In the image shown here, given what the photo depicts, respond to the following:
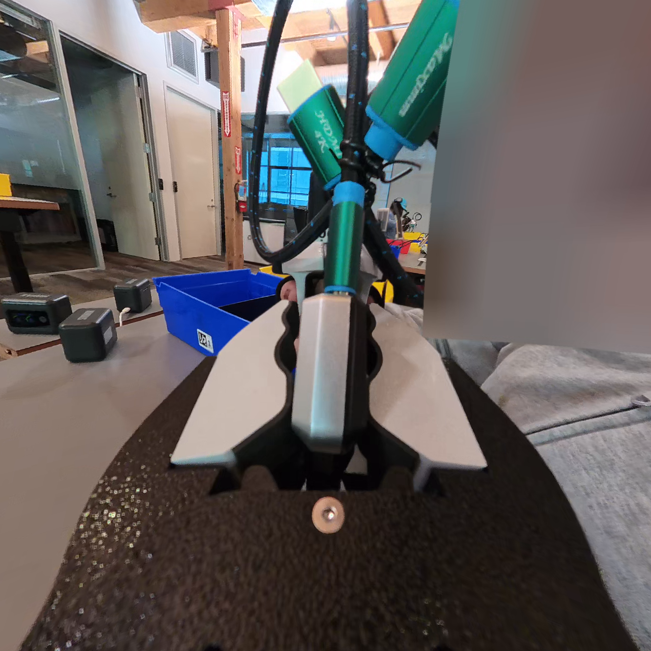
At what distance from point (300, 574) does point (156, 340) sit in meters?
0.53

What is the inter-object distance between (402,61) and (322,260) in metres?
0.08

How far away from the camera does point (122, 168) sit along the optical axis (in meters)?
4.08

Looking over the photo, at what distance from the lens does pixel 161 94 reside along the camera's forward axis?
373.9 centimetres

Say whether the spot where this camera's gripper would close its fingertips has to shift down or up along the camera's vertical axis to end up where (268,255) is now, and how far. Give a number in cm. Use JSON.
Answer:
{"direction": "up", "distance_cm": 3.0}

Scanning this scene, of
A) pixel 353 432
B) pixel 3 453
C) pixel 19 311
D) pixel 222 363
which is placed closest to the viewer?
pixel 353 432

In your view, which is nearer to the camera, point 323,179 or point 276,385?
point 276,385

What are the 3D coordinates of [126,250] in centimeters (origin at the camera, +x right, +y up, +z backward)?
(-334.8, 126.8, -459.0)

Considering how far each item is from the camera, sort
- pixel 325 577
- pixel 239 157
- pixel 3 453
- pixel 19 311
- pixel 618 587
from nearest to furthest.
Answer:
pixel 325 577 < pixel 618 587 < pixel 3 453 < pixel 19 311 < pixel 239 157

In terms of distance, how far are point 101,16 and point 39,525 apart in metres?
5.04

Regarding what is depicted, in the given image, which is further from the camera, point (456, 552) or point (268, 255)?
point (268, 255)

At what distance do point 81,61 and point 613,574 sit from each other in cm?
528.7

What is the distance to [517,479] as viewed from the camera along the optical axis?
59mm

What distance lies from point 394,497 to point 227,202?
4.17 meters

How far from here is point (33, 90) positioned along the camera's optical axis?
273.4 cm

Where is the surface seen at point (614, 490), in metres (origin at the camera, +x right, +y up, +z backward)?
(0.134, -0.077, -0.127)

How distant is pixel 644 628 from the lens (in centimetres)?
9.9

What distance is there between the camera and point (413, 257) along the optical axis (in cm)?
230.9

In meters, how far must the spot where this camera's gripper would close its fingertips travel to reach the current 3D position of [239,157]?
4.16

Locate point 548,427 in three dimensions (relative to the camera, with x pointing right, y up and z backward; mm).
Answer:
(136, -62, -166)

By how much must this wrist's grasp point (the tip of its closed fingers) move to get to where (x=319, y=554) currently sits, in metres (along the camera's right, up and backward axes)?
(-0.002, -0.047, 0.099)

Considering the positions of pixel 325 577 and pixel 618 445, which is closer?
pixel 325 577

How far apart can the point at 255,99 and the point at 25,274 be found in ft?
14.44

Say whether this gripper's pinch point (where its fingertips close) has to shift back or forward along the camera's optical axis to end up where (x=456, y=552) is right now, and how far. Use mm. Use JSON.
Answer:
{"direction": "back", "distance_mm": 99}

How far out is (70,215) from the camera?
3.25 meters

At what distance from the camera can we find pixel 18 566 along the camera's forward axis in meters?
0.18

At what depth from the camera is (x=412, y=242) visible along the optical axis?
262.0 cm
